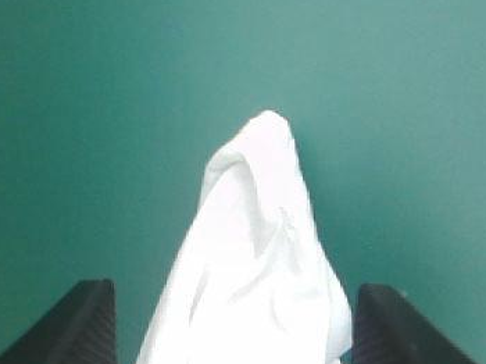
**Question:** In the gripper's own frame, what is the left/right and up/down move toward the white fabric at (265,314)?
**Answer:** It's 1.1 centimetres right and 5.8 centimetres down in the gripper's frame.

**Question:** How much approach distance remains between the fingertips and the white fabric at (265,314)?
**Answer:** 9.0 centimetres.

